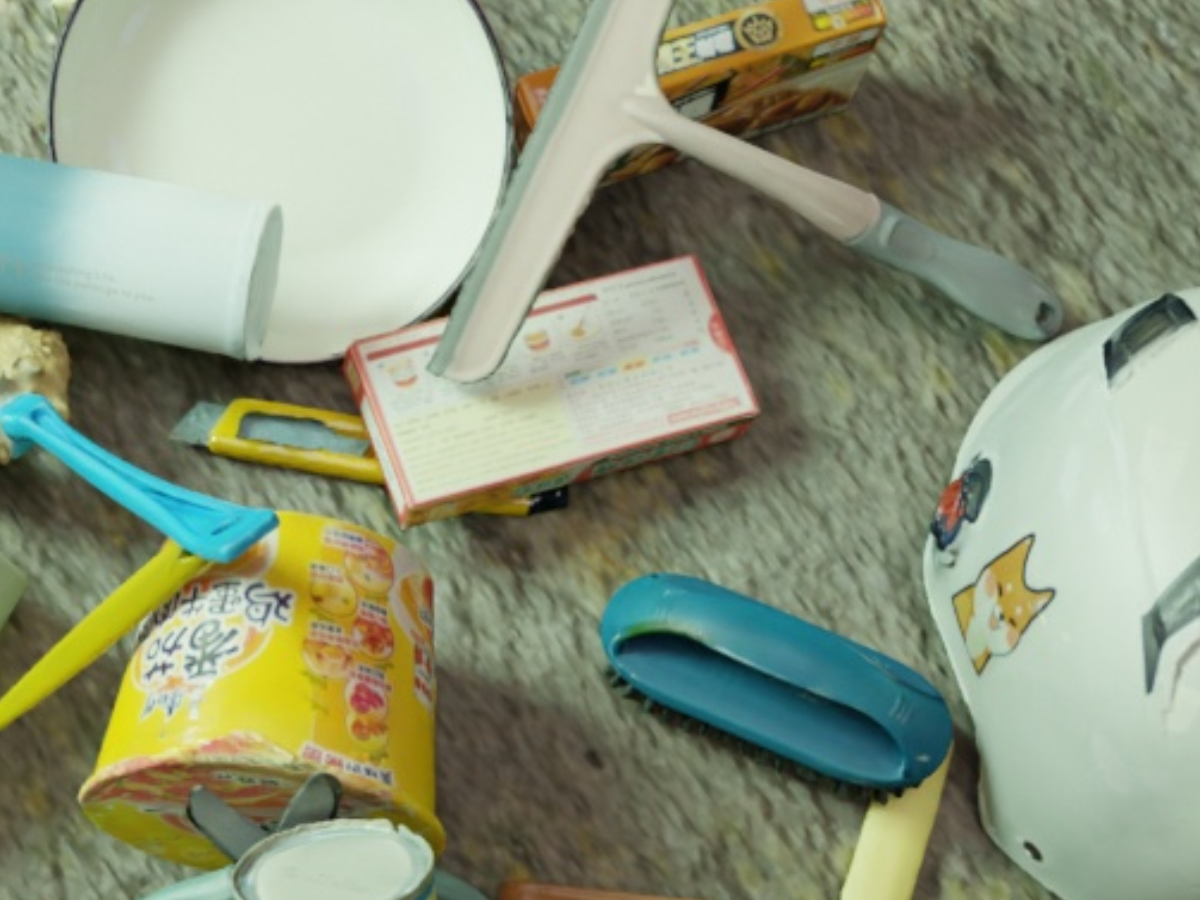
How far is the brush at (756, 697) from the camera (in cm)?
85.8
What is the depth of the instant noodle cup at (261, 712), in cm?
83.8
